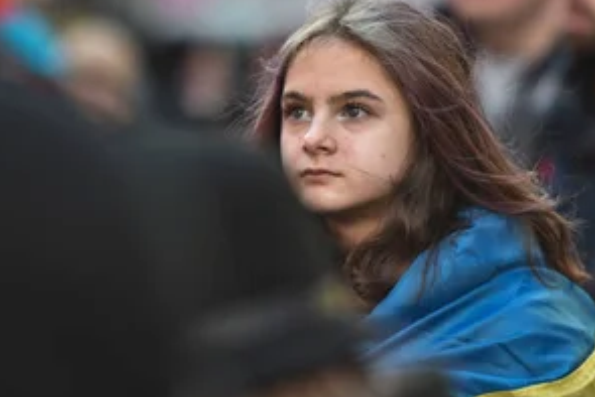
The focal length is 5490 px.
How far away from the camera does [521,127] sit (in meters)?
13.0

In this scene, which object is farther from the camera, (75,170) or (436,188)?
(436,188)

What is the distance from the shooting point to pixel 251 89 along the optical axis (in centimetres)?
1043

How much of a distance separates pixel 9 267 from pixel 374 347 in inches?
118

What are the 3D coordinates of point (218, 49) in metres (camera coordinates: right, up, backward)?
(-0.62, 1.18, -43.39)

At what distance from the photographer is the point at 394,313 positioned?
24.4ft

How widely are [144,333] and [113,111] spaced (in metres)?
15.5

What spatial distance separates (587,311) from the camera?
7.53 metres

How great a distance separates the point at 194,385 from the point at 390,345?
3.37 metres

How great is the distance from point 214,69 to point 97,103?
787 inches

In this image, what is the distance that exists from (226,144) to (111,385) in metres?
0.63

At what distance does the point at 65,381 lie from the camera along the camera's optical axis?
11.4 ft

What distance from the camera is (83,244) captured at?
3517 mm

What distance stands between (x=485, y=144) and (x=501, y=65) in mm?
6694

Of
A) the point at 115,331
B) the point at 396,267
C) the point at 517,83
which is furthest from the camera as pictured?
the point at 517,83

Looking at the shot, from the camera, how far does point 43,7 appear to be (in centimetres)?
2979

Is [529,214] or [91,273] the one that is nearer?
[91,273]

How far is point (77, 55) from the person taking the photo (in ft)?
73.3

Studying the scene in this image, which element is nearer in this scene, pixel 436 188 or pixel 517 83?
pixel 436 188

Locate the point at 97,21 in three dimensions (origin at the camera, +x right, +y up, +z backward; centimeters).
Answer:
(-104, 92, -2857)

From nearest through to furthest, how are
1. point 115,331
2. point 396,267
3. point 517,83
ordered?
point 115,331 < point 396,267 < point 517,83

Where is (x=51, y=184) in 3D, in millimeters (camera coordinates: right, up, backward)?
(-159, 9, -3556)

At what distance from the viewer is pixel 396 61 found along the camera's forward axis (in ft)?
26.4
